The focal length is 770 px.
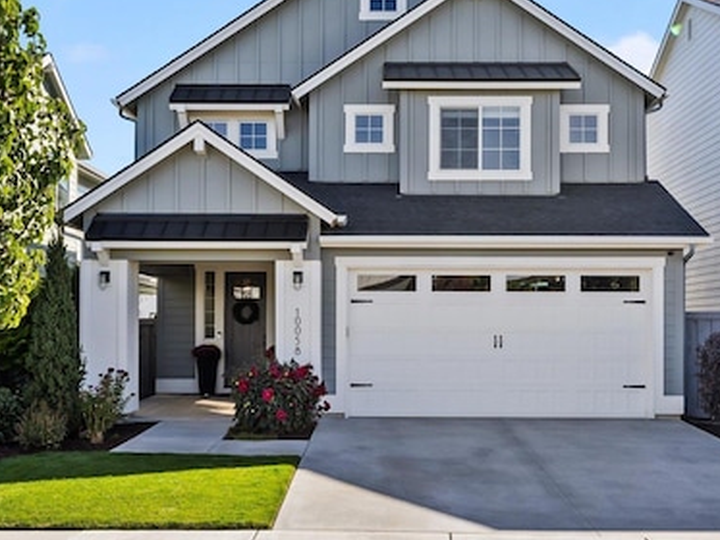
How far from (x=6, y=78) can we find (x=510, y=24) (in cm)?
1093

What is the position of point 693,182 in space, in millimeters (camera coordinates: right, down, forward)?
(7853, -2067, 17580)

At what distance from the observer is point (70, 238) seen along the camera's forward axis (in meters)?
19.6

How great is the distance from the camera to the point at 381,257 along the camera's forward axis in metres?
12.4

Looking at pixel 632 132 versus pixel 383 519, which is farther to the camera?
pixel 632 132

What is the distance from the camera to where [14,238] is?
4.85 m

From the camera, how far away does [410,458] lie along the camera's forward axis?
933 centimetres

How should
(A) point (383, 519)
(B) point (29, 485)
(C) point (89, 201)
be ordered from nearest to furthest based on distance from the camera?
1. (A) point (383, 519)
2. (B) point (29, 485)
3. (C) point (89, 201)

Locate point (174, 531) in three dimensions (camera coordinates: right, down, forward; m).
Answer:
(-1.54, 2.19, 6.57)

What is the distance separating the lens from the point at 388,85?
43.4ft

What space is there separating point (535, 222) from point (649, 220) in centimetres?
190

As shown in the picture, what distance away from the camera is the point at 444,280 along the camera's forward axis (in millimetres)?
12458

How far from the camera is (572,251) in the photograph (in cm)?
1230

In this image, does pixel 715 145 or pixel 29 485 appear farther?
pixel 715 145

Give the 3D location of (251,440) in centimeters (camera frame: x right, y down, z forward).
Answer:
(-145, 230, 1051)

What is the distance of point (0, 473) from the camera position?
8721 mm

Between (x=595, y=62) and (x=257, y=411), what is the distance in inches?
340

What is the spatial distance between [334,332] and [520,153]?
457 cm

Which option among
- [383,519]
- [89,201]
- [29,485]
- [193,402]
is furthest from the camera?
[193,402]

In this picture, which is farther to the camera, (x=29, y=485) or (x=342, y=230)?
(x=342, y=230)

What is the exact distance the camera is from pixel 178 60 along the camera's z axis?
1550 cm

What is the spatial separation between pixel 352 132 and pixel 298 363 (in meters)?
4.59

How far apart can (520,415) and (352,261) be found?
145 inches
